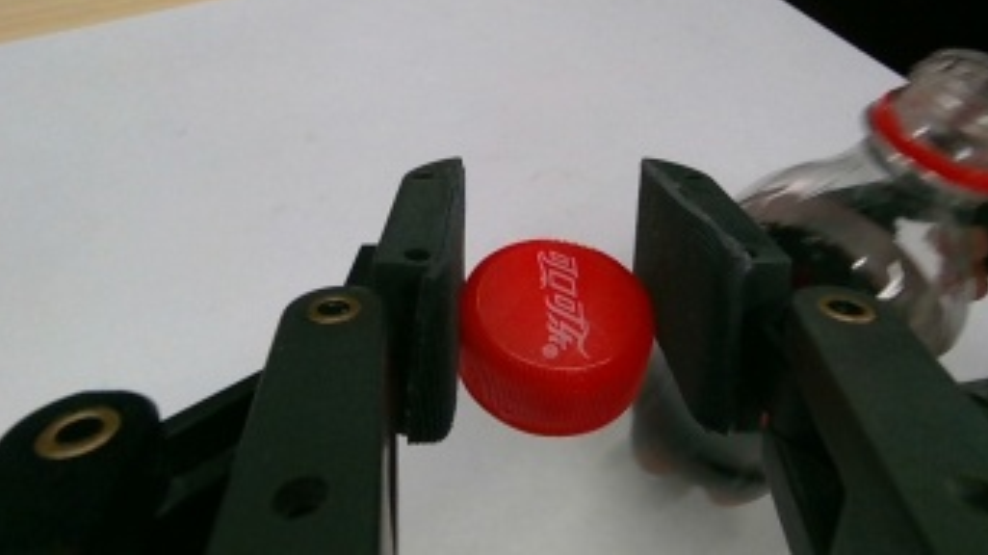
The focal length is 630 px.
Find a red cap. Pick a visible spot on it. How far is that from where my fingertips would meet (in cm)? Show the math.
Where the fingertips would meet: at (562, 250), depth ≈ 11.4 cm
Red cap: at (556, 333), depth ≈ 9.1 cm
Ahead = object depth - fingertip depth = 9.1 - 11.4 = -2.3 cm
Right of the fingertips ≈ -0.3 cm
Down from the fingertips ≈ 1.1 cm
Distance = √(ahead² + right² + down²) = √((-2.3)² + (-0.3)² + 1.1²) = 2.6 cm
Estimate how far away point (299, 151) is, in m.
0.33
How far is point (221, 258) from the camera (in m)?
0.28
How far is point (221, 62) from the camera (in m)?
0.36
